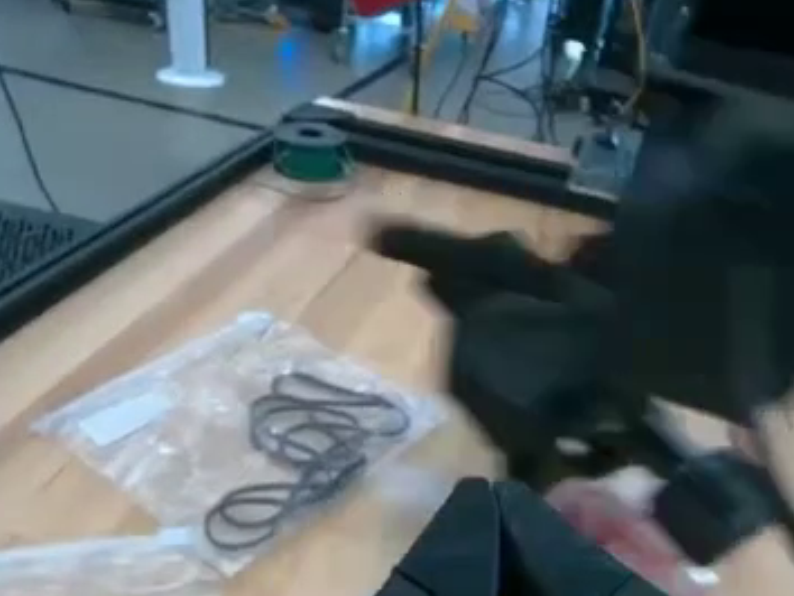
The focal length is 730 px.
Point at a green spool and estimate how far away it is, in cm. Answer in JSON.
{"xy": [310, 144], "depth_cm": 66.0}
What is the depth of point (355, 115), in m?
0.772
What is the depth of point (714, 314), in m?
0.183
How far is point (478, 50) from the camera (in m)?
3.622
